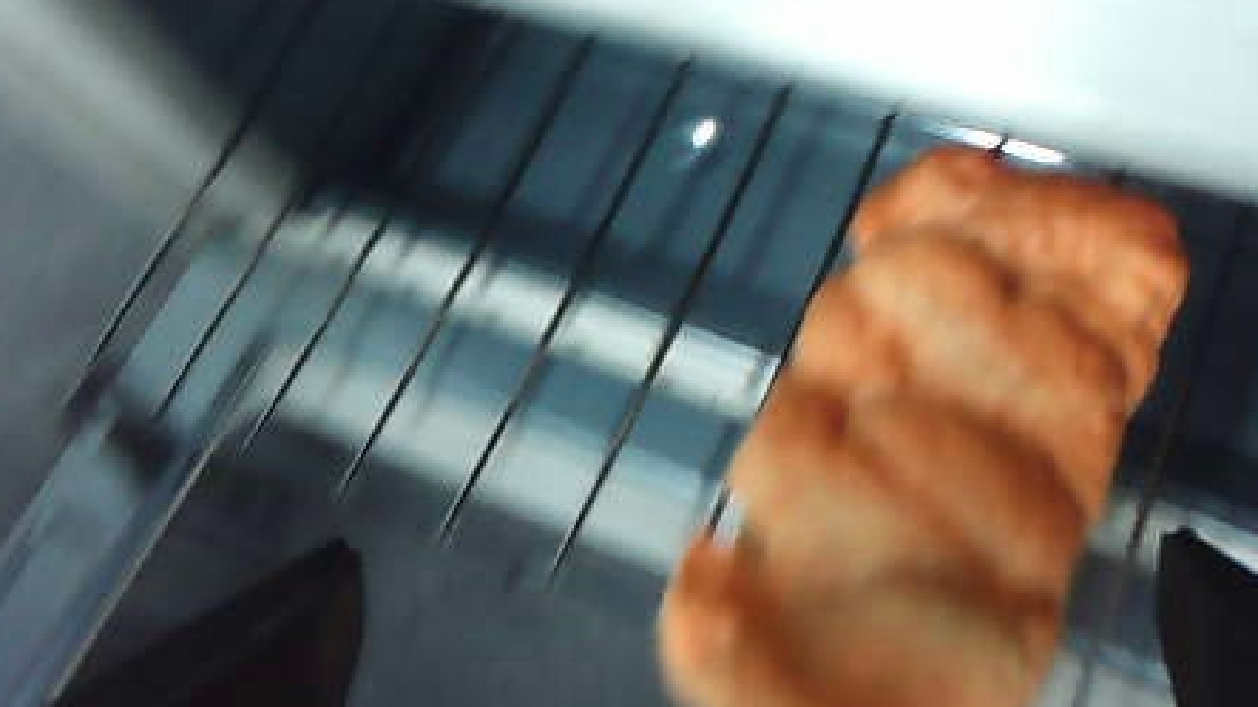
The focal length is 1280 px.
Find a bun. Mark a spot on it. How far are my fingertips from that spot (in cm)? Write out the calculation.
Where the fingertips would meet: at (768, 578), depth ≈ 12.3 cm
Bun: at (935, 478), depth ≈ 17.9 cm
Ahead = object depth - fingertip depth = 17.9 - 12.3 = 5.6 cm
Right of the fingertips ≈ 2.4 cm
Down from the fingertips ≈ -0.1 cm
Straight-line distance = √(ahead² + right² + down²) = √(5.6² + 2.4² + (-0.1)²) = 6.1 cm
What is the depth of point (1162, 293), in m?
0.190
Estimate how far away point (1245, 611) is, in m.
0.103
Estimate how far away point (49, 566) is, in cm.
33.0
